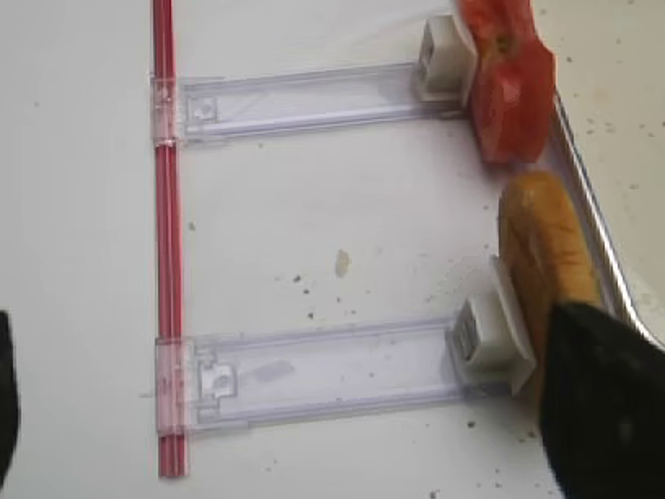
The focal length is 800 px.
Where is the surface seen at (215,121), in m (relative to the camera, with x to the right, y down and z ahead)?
(-0.058, -0.063, 0.390)

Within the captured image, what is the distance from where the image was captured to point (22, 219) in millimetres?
364

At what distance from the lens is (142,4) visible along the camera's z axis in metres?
0.424

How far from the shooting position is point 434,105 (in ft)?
1.293

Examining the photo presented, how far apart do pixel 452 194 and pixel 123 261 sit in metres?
0.154

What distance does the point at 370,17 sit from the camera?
1.382 feet

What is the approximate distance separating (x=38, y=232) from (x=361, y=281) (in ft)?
0.491

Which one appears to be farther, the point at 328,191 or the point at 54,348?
the point at 328,191

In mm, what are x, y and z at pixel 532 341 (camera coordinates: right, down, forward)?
(69, 31, 288)

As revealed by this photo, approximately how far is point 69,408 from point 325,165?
0.514ft

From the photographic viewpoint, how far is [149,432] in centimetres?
32.4

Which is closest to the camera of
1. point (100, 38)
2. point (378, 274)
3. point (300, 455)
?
point (300, 455)

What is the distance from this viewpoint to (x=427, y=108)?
0.395 m

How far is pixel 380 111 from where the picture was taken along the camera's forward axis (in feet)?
1.293

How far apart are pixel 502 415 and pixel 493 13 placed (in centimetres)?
17.0

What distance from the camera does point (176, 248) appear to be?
35.9 centimetres

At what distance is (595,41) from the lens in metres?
0.413

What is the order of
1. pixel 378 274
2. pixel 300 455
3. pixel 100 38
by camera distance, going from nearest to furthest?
pixel 300 455 → pixel 378 274 → pixel 100 38

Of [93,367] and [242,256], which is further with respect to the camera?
[242,256]

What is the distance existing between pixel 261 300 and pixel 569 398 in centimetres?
24.3

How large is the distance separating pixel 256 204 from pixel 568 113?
0.518 feet

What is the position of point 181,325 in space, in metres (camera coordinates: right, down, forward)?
(-0.065, 0.033, 0.344)

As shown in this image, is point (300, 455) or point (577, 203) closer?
point (300, 455)
